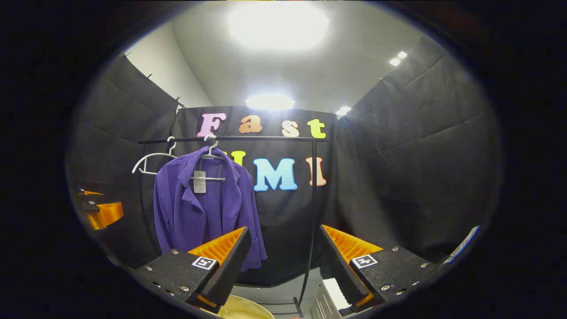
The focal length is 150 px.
> Depth reading at the point at (x=220, y=230) (mm)?
467 millimeters or so.
> Find the real distance, not the image one, between the point at (x=386, y=142) and the point at (x=353, y=165). Report lengths in mm.
Roughly 413 millimeters.
> How far apart are the point at (x=302, y=110) and the point at (x=165, y=191) in real space, point to point (mm)?
Roughly 1503 millimeters in a straight line.
> Which one's further back, the point at (x=357, y=125) or the point at (x=352, y=99)?
I think the point at (x=352, y=99).
> If I'm looking through this camera, how far away is the point at (x=302, y=110) (mm)?
That's 1480 millimeters.
> depth check: the point at (x=353, y=165) vs the point at (x=165, y=191), which is farther
That's the point at (x=353, y=165).
